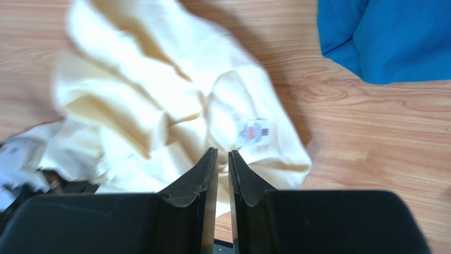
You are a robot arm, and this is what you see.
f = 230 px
**Question:** If I poke the cloth at (385,37) on its right side, will it slide toward the centre of the photo?
**Answer:** Yes

**Question:** Between saying the cloth at (385,37) is on the photo's right and saying it is on the photo's left, which is accurate, the first or the second?
**Answer:** The first

